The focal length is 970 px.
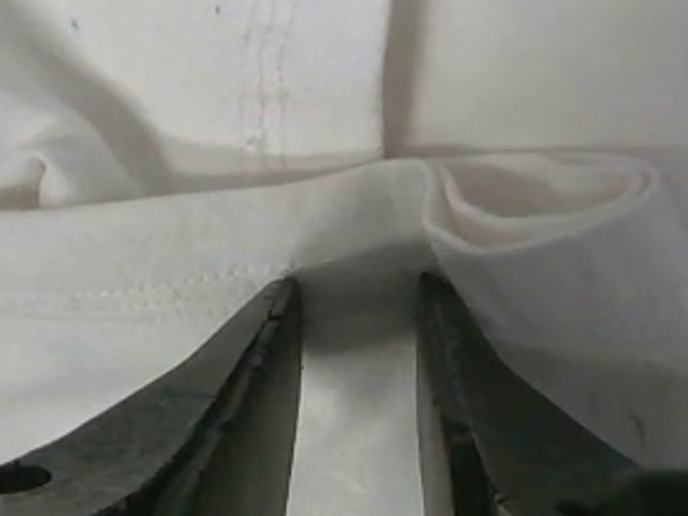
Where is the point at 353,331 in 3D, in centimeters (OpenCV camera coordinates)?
(0.2, 1.1, 15.3)

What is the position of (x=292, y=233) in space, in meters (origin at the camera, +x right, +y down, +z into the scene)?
(-0.008, -0.004, 0.147)

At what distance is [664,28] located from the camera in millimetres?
115

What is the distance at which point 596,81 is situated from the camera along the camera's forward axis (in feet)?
0.398

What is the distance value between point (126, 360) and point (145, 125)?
47 millimetres

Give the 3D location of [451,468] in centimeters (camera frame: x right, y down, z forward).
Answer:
(0.9, 1.8, 8.3)

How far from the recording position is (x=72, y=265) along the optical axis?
0.560 feet

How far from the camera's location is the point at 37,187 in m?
0.173

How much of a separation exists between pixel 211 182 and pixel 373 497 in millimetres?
60

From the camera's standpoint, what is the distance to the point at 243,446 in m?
0.102

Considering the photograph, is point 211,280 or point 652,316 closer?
point 652,316

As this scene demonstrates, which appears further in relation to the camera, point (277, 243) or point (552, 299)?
point (277, 243)

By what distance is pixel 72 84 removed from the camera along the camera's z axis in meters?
0.157

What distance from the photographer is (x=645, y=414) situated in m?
0.134

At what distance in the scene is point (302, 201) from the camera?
0.143 metres

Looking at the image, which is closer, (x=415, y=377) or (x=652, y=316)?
(x=652, y=316)

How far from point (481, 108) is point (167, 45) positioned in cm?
4.9

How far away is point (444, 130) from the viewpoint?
0.134 m

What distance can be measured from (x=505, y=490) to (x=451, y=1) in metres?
0.075

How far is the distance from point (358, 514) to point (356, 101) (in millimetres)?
73

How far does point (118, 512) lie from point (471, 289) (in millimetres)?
75
